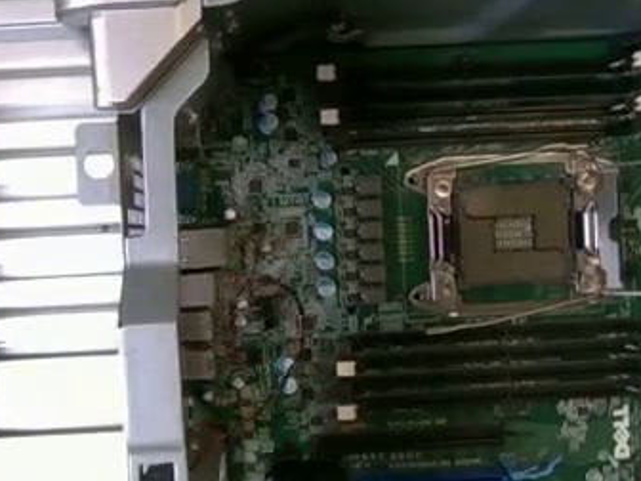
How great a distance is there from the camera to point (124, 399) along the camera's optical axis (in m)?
0.21

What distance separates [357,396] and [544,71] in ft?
0.58

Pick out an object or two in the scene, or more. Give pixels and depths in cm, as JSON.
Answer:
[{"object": "board", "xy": [269, 233], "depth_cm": 36.0}]

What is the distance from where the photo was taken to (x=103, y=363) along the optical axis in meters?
0.37

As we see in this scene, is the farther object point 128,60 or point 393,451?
point 393,451

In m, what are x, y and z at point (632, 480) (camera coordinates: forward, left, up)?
(0.377, -0.152, -0.117)

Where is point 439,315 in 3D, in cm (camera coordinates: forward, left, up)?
(36.6, -5.6, -3.6)

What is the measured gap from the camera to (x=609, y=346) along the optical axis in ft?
1.22

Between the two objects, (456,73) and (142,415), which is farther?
(456,73)

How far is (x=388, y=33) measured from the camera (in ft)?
1.16

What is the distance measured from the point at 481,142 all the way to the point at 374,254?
2.95 inches

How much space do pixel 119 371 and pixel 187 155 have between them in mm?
114

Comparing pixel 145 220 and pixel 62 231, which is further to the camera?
pixel 62 231

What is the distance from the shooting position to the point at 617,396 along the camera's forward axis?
0.38 meters

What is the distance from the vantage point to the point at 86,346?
14.48 inches

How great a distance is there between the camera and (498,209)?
36.9cm

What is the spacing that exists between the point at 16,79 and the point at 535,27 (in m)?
0.25

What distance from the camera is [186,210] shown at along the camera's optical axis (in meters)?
0.35
